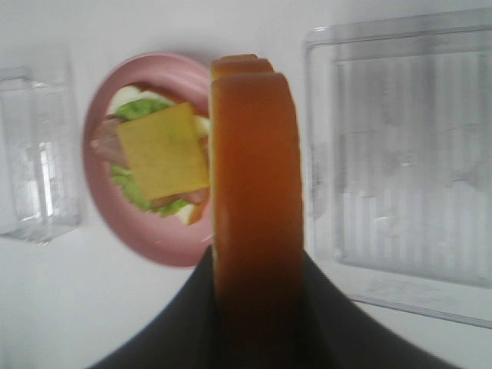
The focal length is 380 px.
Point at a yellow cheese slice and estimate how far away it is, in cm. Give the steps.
Position in the image: (164, 154)
Opposite edges: (153, 113), (174, 194)
Apparent size = sqrt((174 - 153)^2 + (194 - 113)^2) = 84 px
Actual size ≈ 7.8 cm
Distance from the camera = focal length * actual size / apparent size = 380 * 7.8 / 84 = 35.3 cm
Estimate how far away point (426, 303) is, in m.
0.305
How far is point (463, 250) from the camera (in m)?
0.290
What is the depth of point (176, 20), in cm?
37.1
